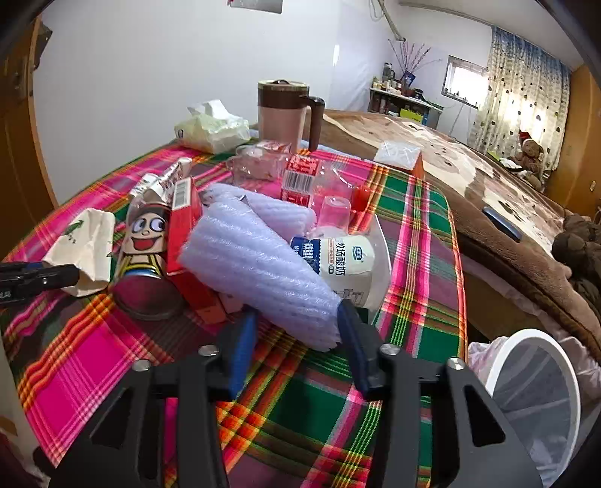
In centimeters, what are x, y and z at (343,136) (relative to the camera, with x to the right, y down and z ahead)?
(16.0, -37.0, 67.8)

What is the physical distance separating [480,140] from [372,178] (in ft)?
7.736

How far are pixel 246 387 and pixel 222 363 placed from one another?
6.1 centimetres

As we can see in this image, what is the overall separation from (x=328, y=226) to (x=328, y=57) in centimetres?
194.6

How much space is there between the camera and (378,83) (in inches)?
72.86

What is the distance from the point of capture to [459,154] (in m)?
0.932

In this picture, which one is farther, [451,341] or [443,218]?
[443,218]

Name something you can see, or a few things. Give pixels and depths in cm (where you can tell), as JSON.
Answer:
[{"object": "brown-lidded jug", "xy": [286, 113], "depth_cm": 31.7}, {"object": "brown-blanketed bed", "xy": [470, 169], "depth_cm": 78.0}, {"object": "white yogurt bottle", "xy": [346, 259], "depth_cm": 13.6}, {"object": "red-labelled wrapper", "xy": [301, 180], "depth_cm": 22.0}, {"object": "white wastebasket", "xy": [541, 387]}, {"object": "patterned curtain", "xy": [526, 90]}]

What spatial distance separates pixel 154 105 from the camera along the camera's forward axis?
87.8 cm

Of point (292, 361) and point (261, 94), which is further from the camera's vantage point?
point (261, 94)

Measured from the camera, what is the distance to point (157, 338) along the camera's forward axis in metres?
0.132

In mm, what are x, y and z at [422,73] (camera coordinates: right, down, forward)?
(1403, -1946, 1692)

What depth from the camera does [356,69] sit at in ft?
5.338

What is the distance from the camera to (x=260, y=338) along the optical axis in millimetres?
146

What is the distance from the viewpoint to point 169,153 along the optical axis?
1.245 feet

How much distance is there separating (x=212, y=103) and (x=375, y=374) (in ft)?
1.667

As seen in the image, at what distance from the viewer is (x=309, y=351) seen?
0.141 metres
